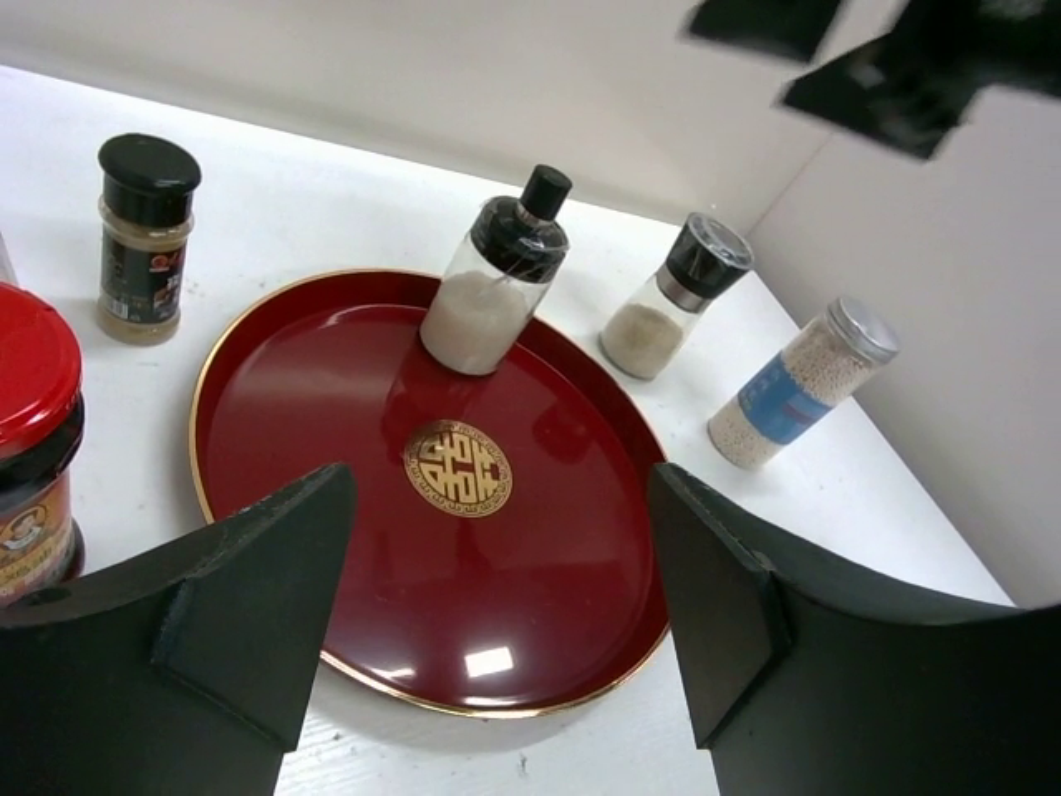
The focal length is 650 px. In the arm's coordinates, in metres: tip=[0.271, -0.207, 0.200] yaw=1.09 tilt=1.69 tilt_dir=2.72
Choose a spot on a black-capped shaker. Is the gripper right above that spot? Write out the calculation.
Black-capped shaker: pixel (145, 232)
Where the gripper would land: (302, 741)
Offset right in the picture ≈ -0.138 m
Offset up in the picture ≈ 0.178 m
Picture right, in the arm's axes = (cos(yaw), sin(yaw)) = (cos(1.09), sin(1.09)) = (0.462, 0.887)
Picture up, in the arm's axes = (-sin(yaw), cos(yaw)) = (-0.887, 0.462)
Move = offset right × picture right + offset up × picture up = -0.138 × (0.462, 0.887) + 0.178 × (-0.887, 0.462) = (-0.222, -0.040) m
Target = tip + move = (0.271, -0.207) + (-0.222, -0.040) = (0.049, -0.247) m
Length of the move = √((-0.222)² + (-0.040)²) = 0.226 m
Lined up (within 0.02 m)? 0.226 ≥ 0.02, so no
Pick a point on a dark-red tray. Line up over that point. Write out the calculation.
Dark-red tray: pixel (300, 407)
Where the gripper would land: (302, 741)
Offset right in the picture ≈ -0.044 m
Offset up in the picture ≈ 0.171 m
Picture right, in the arm's axes = (cos(yaw), sin(yaw)) = (cos(1.09), sin(1.09)) = (0.462, 0.887)
Picture up, in the arm's axes = (-sin(yaw), cos(yaw)) = (-0.887, 0.462)
Move = offset right × picture right + offset up × picture up = -0.044 × (0.462, 0.887) + 0.171 × (-0.887, 0.462) = (-0.172, 0.040) m
Target = tip + move = (0.271, -0.207) + (-0.172, 0.040) = (0.099, -0.167) m
Length of the move = √((-0.172)² + 0.040²) = 0.177 m
Lined up before moving (within 0.02 m)? 0.177 ≥ 0.02, so no
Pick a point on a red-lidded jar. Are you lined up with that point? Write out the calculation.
Red-lidded jar: pixel (25, 415)
Where the gripper would land: (302, 741)
Offset right in the picture ≈ -0.108 m
Offset up in the picture ≈ 0.019 m
Picture right, in the arm's axes = (cos(yaw), sin(yaw)) = (cos(1.09), sin(1.09)) = (0.462, 0.887)
Picture up, in the arm's axes = (-sin(yaw), cos(yaw)) = (-0.887, 0.462)
Move = offset right × picture right + offset up × picture up = -0.108 × (0.462, 0.887) + 0.019 × (-0.887, 0.462) = (-0.067, -0.087) m
Target = tip + move = (0.271, -0.207) + (-0.067, -0.087) = (0.204, -0.294) m
Length of the move = √((-0.067)² + (-0.087)²) = 0.110 m
Lined up (within 0.02 m)? 0.110 ≥ 0.02, so no
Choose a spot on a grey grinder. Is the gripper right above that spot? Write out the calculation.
Grey grinder: pixel (680, 296)
Where the gripper would land: (302, 741)
Offset right in the picture ≈ 0.189 m
Offset up in the picture ≈ 0.323 m
Picture right, in the arm's axes = (cos(yaw), sin(yaw)) = (cos(1.09), sin(1.09)) = (0.462, 0.887)
Picture up, in the arm's axes = (-sin(yaw), cos(yaw)) = (-0.887, 0.462)
Move = offset right × picture right + offset up × picture up = 0.189 × (0.462, 0.887) + 0.323 × (-0.887, 0.462) = (-0.199, 0.317) m
Target = tip + move = (0.271, -0.207) + (-0.199, 0.317) = (0.072, 0.110) m
Length of the move = √((-0.199)² + 0.317²) = 0.374 m
Lined up (within 0.02 m)? 0.374 ≥ 0.02, so no
